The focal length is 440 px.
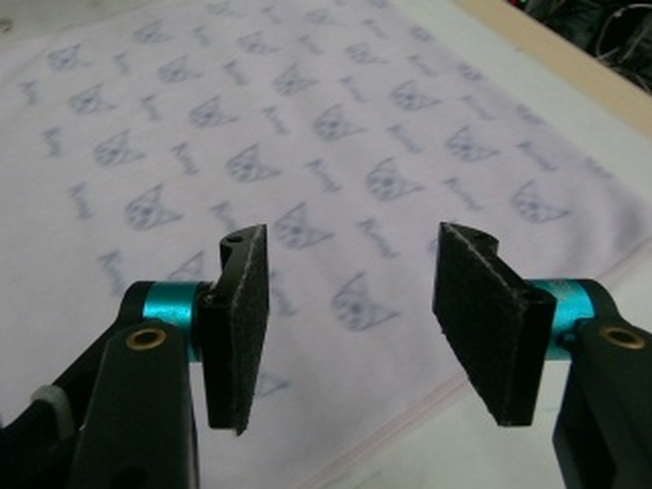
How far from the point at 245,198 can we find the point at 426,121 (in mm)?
131

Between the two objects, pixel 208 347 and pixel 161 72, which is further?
pixel 161 72

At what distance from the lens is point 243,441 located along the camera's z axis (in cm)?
17.7

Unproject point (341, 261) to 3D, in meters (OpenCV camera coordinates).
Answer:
(0.008, 0.009, 0.228)

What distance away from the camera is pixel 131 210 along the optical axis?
23.8 centimetres

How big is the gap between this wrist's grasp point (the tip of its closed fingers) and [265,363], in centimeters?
10.0

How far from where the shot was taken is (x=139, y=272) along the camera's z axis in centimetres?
21.7

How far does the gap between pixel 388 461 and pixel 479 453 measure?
0.124ft

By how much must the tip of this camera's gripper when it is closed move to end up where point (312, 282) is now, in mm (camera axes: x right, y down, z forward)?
(-11, 12, 107)

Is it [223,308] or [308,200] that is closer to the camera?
[223,308]

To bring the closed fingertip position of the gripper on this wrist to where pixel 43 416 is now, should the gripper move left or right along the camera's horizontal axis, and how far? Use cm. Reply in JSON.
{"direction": "left", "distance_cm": 4.3}

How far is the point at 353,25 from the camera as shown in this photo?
352mm

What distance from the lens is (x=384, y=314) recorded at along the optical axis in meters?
0.21

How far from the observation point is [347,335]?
0.21 m

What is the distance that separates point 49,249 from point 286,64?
7.90 inches

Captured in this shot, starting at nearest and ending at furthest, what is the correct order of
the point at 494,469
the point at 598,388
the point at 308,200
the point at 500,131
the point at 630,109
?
1. the point at 598,388
2. the point at 494,469
3. the point at 308,200
4. the point at 500,131
5. the point at 630,109

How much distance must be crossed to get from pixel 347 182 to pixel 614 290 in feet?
0.49

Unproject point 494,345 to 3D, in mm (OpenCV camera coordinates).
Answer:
(30, 18, 81)

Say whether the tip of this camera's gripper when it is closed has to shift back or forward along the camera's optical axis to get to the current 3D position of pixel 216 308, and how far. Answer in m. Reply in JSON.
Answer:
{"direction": "back", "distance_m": 0.041}

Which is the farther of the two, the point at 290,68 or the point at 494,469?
the point at 290,68

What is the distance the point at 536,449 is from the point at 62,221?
252 millimetres

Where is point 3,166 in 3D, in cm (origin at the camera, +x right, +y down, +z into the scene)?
(-19.1, -4.6, 25.2)

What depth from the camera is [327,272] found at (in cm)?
22.3

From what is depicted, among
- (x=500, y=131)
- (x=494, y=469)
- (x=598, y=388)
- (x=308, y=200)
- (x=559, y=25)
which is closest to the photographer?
(x=598, y=388)

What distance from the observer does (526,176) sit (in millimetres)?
269

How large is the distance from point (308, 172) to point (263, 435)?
0.479 ft

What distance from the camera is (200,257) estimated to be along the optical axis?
0.22 meters
